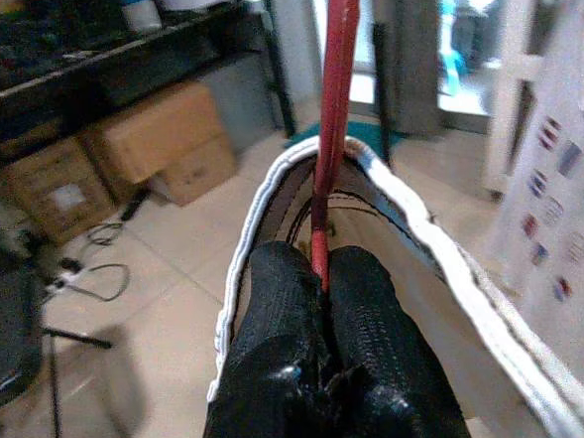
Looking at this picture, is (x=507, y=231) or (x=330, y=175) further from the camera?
(x=507, y=231)

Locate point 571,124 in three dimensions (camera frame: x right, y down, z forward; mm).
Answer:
(372, -125, 534)

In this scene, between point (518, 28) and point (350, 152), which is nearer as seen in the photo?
point (350, 152)

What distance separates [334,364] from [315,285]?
0.016 metres

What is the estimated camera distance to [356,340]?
0.207 feet

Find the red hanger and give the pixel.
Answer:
(335, 127)

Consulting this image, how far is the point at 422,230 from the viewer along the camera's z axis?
0.086 metres

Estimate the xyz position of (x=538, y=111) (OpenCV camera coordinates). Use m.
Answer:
(0.373, -0.162, 0.606)

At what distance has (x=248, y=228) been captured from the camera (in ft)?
0.391

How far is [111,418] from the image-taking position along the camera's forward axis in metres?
0.991

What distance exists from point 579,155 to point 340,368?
605mm

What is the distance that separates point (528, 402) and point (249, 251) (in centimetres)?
7.7

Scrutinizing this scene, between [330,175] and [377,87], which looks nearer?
[330,175]

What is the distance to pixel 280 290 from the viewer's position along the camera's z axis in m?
0.071

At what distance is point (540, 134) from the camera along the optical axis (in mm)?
610

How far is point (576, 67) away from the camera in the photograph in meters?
0.507

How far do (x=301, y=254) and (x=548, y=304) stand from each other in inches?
29.15

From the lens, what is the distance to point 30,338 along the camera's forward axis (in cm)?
78.7
